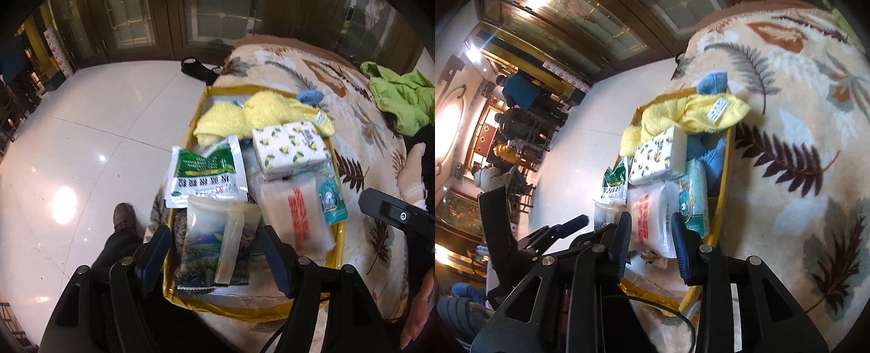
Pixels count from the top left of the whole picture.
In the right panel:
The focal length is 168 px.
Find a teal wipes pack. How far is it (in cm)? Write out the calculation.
Location: (693, 198)
Edge pixels: (679, 200), (707, 197)
Size in pixels = √((707 - 679)² + (200 - 197)²) = 28 px
Physical size ≈ 2.6 cm
Distance from the camera = focal length × physical size / size in pixels = 168 × 2.6 / 28 = 15.6 cm
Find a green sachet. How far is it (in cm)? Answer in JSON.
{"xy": [615, 179], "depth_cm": 24.7}
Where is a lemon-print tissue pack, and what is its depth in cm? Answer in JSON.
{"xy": [658, 155], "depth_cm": 16.8}
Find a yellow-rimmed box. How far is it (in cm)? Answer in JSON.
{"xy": [726, 163], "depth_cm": 15.4}
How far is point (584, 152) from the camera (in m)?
1.49
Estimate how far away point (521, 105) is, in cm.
181.1
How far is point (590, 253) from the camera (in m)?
0.07
